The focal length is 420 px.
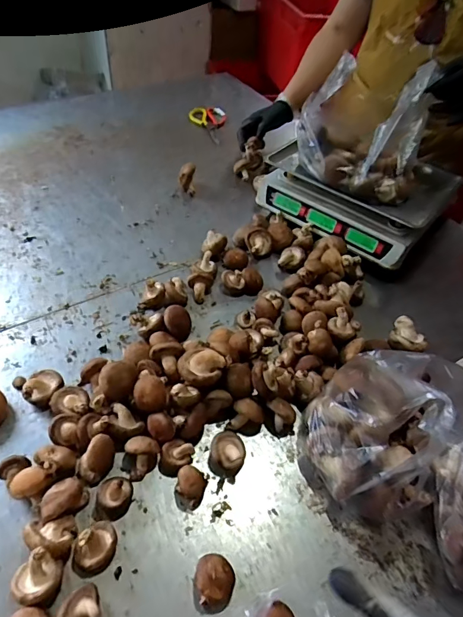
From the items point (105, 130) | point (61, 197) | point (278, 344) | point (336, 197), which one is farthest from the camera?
point (105, 130)

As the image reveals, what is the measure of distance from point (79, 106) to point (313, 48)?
69.5 centimetres

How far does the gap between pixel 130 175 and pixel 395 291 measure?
0.64 meters

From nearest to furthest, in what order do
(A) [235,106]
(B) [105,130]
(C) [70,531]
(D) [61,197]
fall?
1. (C) [70,531]
2. (D) [61,197]
3. (B) [105,130]
4. (A) [235,106]

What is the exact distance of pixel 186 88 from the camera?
1.47m

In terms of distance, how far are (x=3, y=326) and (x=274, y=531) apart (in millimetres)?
501

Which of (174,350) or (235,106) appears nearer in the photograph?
(174,350)

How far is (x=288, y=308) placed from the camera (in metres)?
0.72

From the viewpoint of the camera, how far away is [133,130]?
3.786 feet

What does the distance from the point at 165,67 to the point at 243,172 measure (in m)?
1.38

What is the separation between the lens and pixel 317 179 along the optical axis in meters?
0.85

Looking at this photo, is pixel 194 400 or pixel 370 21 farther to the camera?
pixel 370 21

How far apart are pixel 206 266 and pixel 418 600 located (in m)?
0.56

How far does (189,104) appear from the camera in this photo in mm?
1319

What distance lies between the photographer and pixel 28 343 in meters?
0.65

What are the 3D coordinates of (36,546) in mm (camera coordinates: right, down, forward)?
(-198, 242, 429)

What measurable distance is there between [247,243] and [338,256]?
0.18 metres

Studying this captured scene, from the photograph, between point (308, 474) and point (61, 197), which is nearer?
point (308, 474)

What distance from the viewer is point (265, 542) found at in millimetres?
487

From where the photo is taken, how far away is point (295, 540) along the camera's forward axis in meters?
0.49

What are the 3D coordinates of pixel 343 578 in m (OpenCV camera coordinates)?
(0.085, 0.205, 0.321)

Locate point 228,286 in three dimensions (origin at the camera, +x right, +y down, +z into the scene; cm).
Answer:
(-0.6, -3.8, 74.6)

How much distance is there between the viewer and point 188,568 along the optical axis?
0.46m
